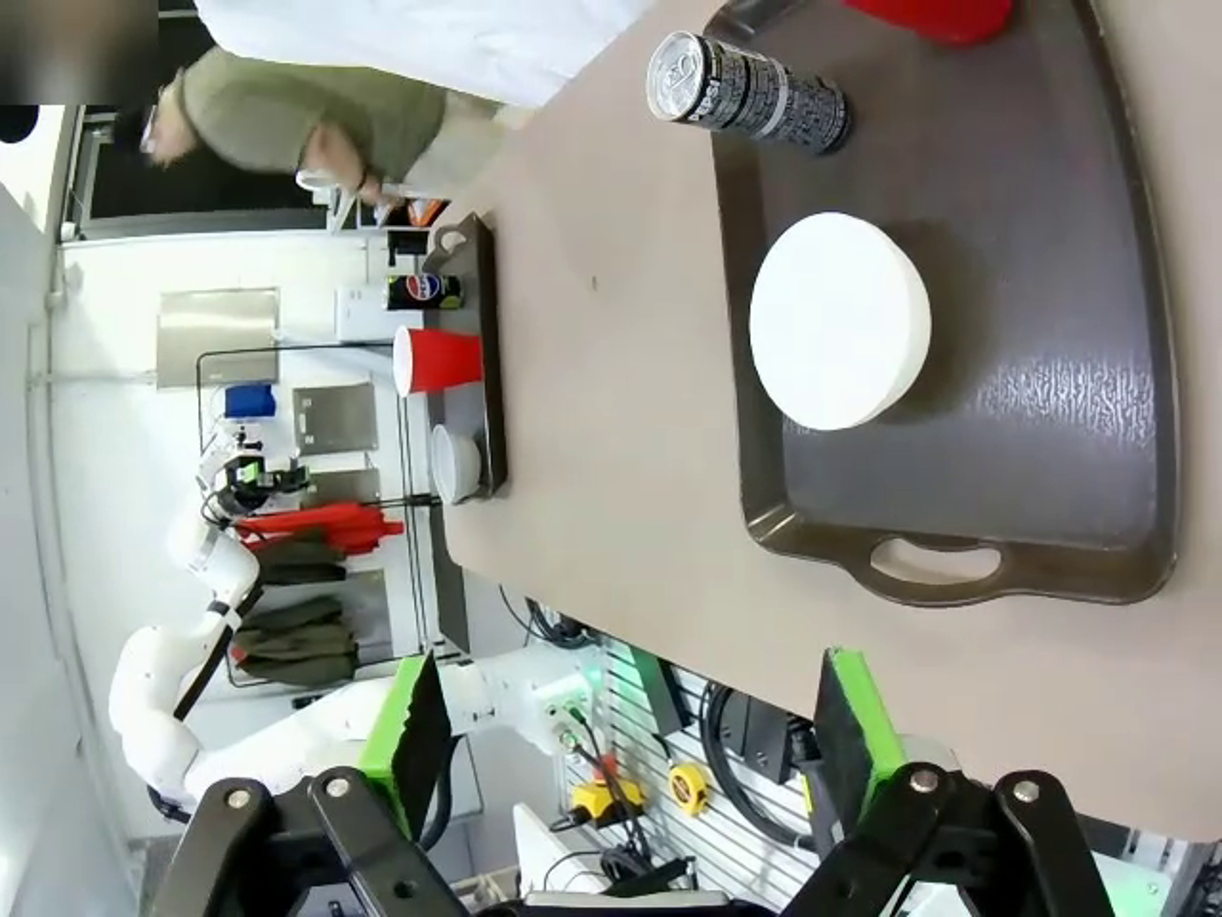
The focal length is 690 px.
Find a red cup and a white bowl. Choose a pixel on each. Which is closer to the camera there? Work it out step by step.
Red cup: pixel (430, 362), depth ≈ 87.7 cm
White bowl: pixel (837, 300), depth ≈ 33.5 cm
Compare the depths: 33.5 < 87.7
Closer: white bowl
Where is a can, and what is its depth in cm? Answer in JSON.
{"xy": [711, 85], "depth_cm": 31.0}
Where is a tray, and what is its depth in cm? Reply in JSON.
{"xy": [1028, 447], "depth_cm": 30.1}
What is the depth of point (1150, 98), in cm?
21.1
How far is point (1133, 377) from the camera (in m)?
0.248
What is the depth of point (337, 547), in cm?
434.8
